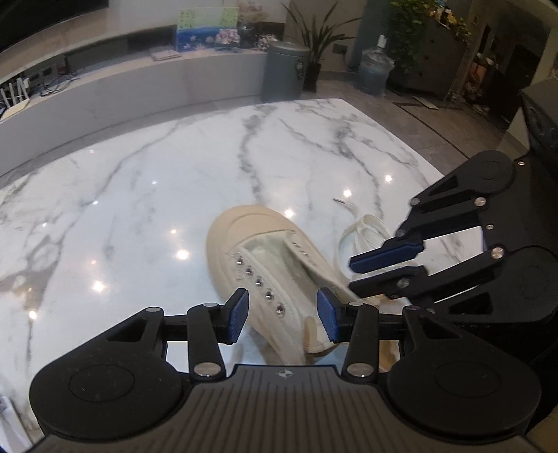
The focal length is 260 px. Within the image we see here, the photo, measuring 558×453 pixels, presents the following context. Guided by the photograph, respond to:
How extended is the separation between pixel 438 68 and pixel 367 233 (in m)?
3.019

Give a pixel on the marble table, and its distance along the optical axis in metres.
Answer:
[139,167], 0.360 metres

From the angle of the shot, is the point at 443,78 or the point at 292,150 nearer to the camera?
the point at 292,150

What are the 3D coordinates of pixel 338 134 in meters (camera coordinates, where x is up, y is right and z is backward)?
(0.205, 0.115, -0.514)

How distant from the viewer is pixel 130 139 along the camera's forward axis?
0.405 metres

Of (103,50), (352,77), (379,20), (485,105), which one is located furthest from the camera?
(485,105)

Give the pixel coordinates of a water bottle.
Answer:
(375, 71)

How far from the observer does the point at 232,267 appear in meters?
0.214

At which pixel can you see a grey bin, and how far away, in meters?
(284, 70), 1.260 meters

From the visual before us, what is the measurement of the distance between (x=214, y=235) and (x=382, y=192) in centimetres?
29.6

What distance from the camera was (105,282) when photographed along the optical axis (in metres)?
0.236

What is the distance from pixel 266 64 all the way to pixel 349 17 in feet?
3.080

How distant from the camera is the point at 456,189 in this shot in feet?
0.487

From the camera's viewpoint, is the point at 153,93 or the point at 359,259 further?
the point at 153,93

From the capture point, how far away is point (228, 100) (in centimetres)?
143.0

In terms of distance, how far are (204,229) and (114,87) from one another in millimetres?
1272

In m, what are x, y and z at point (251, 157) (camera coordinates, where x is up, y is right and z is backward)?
(0.122, -0.053, -0.411)

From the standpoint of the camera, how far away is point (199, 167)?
0.379 m

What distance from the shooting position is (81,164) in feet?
1.138

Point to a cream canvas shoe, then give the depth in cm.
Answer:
(243, 227), 23.8 cm

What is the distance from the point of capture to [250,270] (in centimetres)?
20.8
